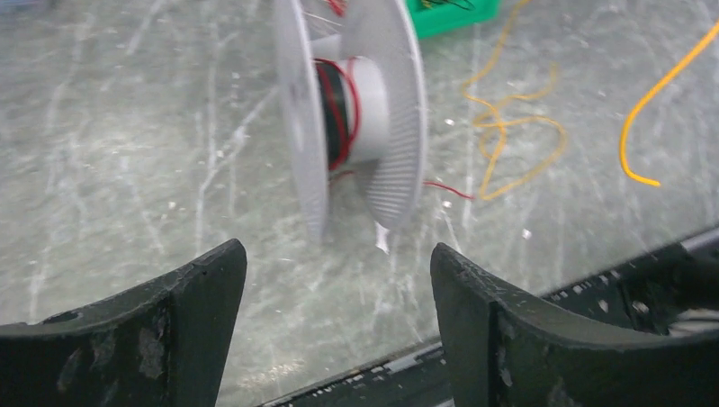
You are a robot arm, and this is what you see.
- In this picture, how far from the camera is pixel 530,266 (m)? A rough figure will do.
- Approximately 0.46 m.
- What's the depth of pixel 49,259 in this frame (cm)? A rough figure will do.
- It's 34 cm away.
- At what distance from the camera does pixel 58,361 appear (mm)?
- Somewhere near 54 mm.
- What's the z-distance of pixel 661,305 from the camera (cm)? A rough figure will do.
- 48 cm, roughly.
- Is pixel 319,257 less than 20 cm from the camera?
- no
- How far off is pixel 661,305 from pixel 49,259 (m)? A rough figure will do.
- 0.67 m or so.
